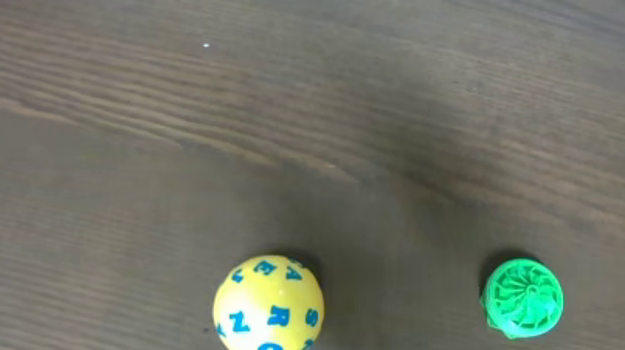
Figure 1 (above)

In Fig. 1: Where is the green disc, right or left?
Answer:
right
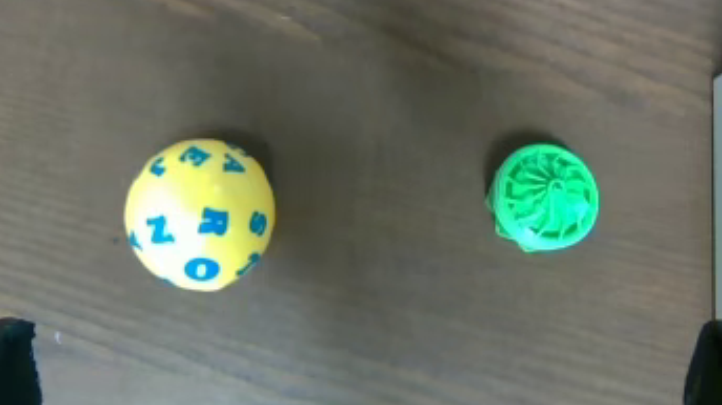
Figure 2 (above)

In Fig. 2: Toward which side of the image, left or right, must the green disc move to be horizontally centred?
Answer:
left
